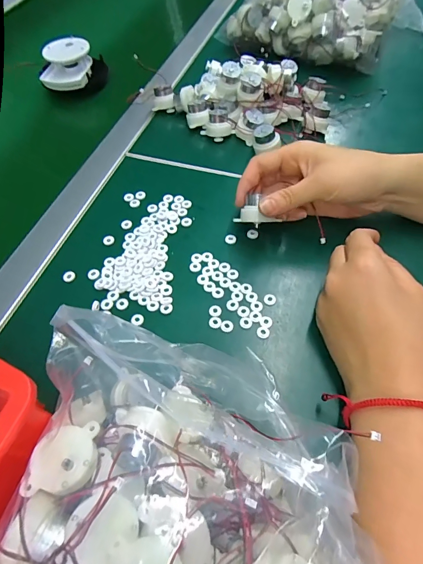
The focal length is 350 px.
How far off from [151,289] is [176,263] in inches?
1.49

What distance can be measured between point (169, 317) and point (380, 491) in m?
0.19

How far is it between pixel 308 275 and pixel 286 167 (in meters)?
0.10

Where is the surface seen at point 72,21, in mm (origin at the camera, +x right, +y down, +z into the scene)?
(-412, -771, 1031)

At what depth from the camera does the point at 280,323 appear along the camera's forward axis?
0.30 metres

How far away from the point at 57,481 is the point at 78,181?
33.5 cm

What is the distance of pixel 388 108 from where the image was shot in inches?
17.99

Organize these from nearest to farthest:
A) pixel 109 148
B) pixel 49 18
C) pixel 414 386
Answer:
pixel 414 386 < pixel 109 148 < pixel 49 18

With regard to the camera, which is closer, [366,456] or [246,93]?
[366,456]

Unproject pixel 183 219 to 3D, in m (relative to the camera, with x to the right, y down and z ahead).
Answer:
(-0.029, -0.065, 0.362)

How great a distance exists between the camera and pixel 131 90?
4.120ft

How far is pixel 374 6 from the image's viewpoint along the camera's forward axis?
18.04 inches

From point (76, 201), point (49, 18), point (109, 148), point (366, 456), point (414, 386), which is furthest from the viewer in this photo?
point (49, 18)

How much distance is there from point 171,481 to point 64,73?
0.55 metres

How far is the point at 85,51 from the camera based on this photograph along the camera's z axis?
487 mm

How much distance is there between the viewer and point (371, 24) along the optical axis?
465 millimetres

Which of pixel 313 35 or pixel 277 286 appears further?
pixel 313 35

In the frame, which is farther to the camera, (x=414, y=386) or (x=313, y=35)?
(x=313, y=35)

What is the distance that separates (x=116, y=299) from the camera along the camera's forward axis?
12.32 inches

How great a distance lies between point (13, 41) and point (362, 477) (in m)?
1.27

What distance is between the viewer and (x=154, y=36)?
4.017ft

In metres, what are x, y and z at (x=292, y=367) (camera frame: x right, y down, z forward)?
(0.064, 0.068, 0.277)

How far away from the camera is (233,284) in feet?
1.05
